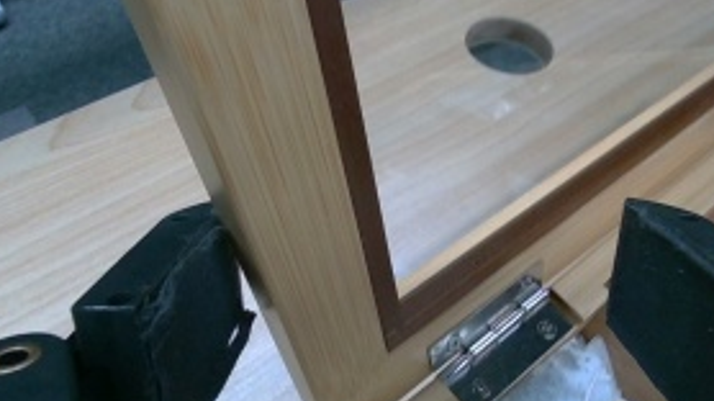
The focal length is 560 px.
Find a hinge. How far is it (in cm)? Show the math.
Pixel: (494, 345)
Opposite edges: (477, 312), (523, 371)
Apparent span = √((523 − 477)² + (371 − 312)²) = 75 px
Real span ≈ 1.9 cm
Distance = focal length × real span ÷ apparent span = 560 × 1.9 ÷ 75 = 14.2 cm
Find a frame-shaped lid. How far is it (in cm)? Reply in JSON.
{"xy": [229, 1], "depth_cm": 5.9}
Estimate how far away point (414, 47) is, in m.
0.308
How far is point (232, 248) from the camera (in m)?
0.088
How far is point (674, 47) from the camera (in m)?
0.325
